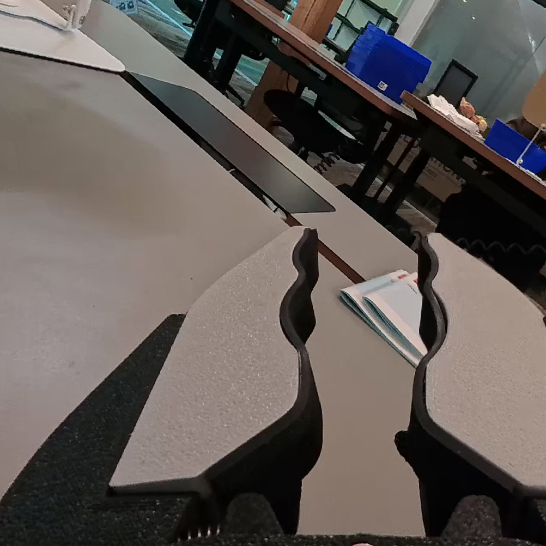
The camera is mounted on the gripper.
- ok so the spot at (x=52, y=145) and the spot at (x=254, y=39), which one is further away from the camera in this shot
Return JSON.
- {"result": "spot at (x=254, y=39)"}
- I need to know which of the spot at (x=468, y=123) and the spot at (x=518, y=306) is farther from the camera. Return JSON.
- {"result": "spot at (x=468, y=123)"}
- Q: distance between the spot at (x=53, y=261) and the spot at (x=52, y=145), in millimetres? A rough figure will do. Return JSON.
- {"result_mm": 120}
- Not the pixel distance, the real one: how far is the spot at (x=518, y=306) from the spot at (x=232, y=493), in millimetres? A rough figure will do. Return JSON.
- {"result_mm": 66}
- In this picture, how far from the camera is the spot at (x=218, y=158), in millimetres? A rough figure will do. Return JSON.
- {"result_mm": 445}
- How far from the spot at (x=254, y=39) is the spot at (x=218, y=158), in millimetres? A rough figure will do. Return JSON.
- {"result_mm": 1805}
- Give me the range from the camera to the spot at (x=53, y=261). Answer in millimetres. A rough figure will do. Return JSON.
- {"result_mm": 234}
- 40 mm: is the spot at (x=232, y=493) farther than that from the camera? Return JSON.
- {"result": true}
